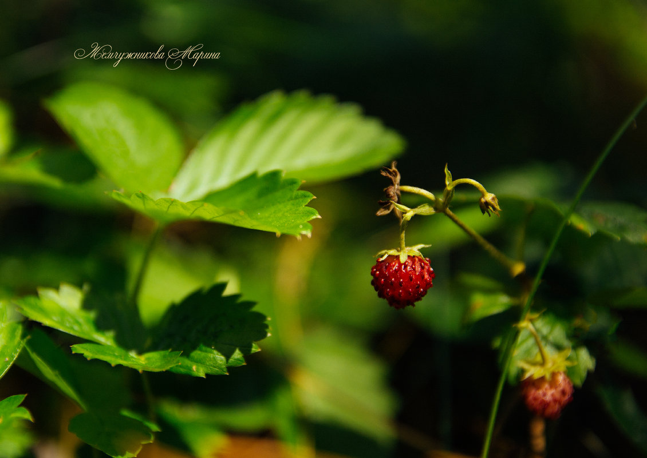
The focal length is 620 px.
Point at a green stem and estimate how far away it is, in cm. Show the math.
Position in the image: (144, 267)
Edges: (130, 306), (158, 224)
Size in the image = sqrt((158 - 130)**2 + (306 - 224)**2) = 87 px
Physical size ~ 1.7 cm
Depth = focal length * physical size / size in the image = 620 * 1.7 / 87 = 12.1 cm
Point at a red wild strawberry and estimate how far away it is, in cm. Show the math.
Position in the image: (402, 279)
Edges: (371, 282), (434, 275)
Size in the image = sqrt((434 - 371)**2 + (282 - 275)**2) = 63 px
Physical size ~ 1.1 cm
Depth = focal length * physical size / size in the image = 620 * 1.1 / 63 = 10.8 cm
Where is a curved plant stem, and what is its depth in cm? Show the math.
Position in the image: (488, 245)
Edges: (442, 208), (520, 273)
Size in the image = sqrt((520 - 442)**2 + (273 - 208)**2) = 102 px
Physical size ~ 1.9 cm
Depth = focal length * physical size / size in the image = 620 * 1.9 / 102 = 11.5 cm
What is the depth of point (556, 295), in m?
0.123
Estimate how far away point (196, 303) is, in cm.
11.3
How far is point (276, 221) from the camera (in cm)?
10.4
